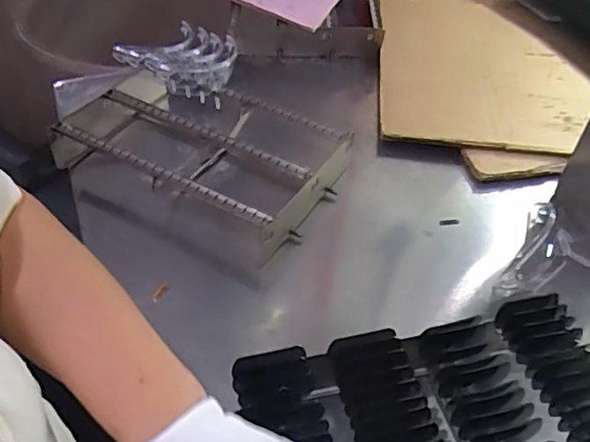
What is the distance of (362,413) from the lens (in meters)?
0.426

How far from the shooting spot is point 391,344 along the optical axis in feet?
1.463

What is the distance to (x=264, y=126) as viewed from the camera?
76.8 cm

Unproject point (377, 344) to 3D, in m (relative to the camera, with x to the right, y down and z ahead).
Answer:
(0.066, 0.098, 0.446)

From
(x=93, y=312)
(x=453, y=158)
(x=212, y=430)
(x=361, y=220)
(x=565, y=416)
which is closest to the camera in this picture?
(x=212, y=430)

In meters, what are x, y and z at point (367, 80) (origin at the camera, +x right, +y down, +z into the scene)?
(0.119, -0.232, 0.932)

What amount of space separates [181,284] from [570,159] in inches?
20.76

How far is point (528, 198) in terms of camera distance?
733mm

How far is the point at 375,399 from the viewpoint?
430 mm

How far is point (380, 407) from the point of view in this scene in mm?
424

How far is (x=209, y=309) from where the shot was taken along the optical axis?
690 mm

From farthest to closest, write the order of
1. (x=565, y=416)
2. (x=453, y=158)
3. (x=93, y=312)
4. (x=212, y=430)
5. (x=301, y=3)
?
(x=301, y=3)
(x=453, y=158)
(x=565, y=416)
(x=93, y=312)
(x=212, y=430)

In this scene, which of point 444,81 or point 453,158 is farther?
point 444,81

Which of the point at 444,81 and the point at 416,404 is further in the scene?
the point at 444,81

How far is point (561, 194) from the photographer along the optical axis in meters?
0.756

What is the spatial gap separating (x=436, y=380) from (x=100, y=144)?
44.8 cm

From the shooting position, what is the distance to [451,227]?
0.681 metres

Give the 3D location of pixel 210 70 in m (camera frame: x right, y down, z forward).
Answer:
(-0.111, -0.196, 0.737)

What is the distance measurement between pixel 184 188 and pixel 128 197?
158mm

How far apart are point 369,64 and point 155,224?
46.0cm

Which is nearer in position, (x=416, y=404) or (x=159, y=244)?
(x=416, y=404)

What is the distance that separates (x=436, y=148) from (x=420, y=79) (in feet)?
0.793

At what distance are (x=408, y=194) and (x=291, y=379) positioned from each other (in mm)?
365
